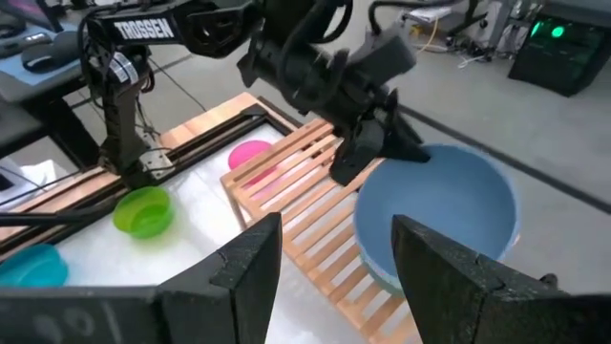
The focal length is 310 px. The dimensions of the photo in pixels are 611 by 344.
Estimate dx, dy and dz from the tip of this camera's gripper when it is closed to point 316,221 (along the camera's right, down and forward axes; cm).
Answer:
(-0.1, 5.8, 38.4)

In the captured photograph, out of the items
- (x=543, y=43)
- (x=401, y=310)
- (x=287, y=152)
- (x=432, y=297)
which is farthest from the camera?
(x=543, y=43)

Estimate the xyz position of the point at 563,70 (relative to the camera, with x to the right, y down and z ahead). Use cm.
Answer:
(177.9, -72.3, 215.0)

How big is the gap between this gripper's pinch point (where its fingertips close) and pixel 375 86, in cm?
23.0

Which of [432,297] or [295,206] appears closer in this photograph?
[432,297]

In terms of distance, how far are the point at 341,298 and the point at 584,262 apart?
1606 mm

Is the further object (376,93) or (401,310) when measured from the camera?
(401,310)

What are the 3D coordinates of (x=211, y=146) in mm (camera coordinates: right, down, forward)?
(-267, -72, 838)

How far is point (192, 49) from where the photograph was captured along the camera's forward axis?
324 millimetres

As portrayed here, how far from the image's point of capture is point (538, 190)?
1693 millimetres

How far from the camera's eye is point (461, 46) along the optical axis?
2.766m

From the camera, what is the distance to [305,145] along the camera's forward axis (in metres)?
0.587

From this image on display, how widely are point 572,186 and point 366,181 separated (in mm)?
1938

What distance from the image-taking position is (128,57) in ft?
1.474

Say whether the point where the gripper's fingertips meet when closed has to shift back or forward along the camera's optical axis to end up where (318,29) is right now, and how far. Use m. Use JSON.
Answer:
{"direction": "forward", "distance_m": 0.152}

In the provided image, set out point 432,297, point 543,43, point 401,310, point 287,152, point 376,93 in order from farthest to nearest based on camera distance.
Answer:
point 543,43, point 287,152, point 401,310, point 376,93, point 432,297

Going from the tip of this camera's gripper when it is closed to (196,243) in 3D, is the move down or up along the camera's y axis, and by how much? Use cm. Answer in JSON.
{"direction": "down", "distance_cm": 13.1}

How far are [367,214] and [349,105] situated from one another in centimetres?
12.3

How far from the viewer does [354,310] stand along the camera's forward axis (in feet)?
1.265

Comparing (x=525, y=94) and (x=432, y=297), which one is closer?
(x=432, y=297)

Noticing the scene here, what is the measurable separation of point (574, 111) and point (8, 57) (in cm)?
297.9

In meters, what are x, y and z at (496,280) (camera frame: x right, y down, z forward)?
(0.037, 0.021, 0.061)

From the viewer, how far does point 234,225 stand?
0.690 metres

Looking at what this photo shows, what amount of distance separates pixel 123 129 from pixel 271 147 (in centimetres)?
28.9

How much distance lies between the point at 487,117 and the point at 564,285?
46.68 inches

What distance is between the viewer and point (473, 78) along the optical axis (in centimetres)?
245.1

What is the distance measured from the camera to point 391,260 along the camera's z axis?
33.7cm
